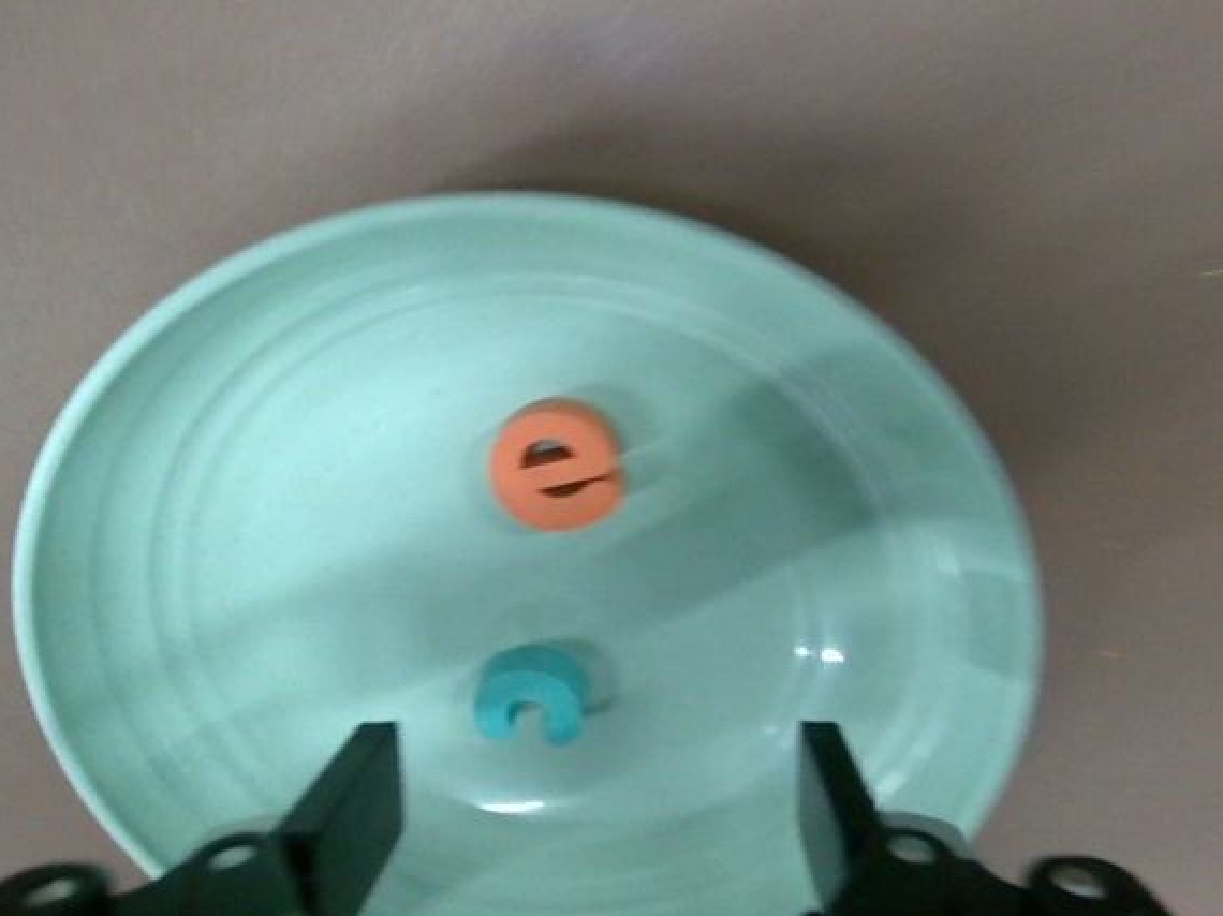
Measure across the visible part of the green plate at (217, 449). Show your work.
True size ≈ 18.6 cm
Opposite edges: (13, 569), (1035, 569)
Apparent size = 1035 − 13 = 1022 px
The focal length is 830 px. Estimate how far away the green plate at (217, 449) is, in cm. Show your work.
Distance = focal length × true size ÷ apparent size = 830 × 18.6 ÷ 1022 = 15.1 cm
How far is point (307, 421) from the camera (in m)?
0.160
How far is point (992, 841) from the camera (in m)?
0.217
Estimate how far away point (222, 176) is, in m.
0.149
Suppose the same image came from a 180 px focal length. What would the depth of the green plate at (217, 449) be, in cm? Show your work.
Distance = focal length × true size ÷ apparent size = 180 × 18.6 ÷ 1022 = 3.3 cm
